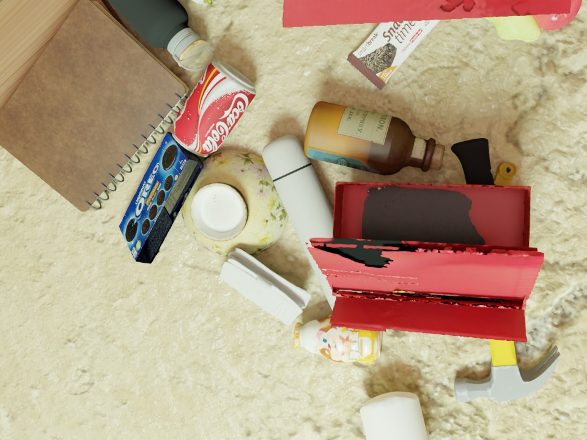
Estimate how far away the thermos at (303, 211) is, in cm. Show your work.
Opposite edges: (265, 146), (334, 304)
True size across the view: about 21.1 cm
Size in the image = sqrt((334 - 265)^2 + (304 - 146)^2) = 172 px
Focal length: about 560 px
Distance = focal length * true size / size in the image = 560 * 21.1 / 172 = 68.7 cm
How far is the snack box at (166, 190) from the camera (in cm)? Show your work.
Opposite edges: (187, 150), (131, 255)
True size across the view: about 15.0 cm
Size in the image = sqrt((187 - 131)^2 + (255 - 150)^2) = 119 px
Distance = focal length * true size / size in the image = 560 * 15.0 / 119 = 70.6 cm
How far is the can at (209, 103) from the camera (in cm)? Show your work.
Opposite edges: (238, 71), (187, 150)
True size across the view: about 11.3 cm
Size in the image = sqrt((238 - 187)^2 + (150 - 71)^2) = 94 px
Distance = focal length * true size / size in the image = 560 * 11.3 / 94 = 67.3 cm
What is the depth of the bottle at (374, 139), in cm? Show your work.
Opposite edges: (306, 127), (443, 158)
True size across the view: about 16.2 cm
Size in the image = sqrt((443 - 306)^2 + (158 - 127)^2) = 140 px
Distance = focal length * true size / size in the image = 560 * 16.2 / 140 = 64.8 cm
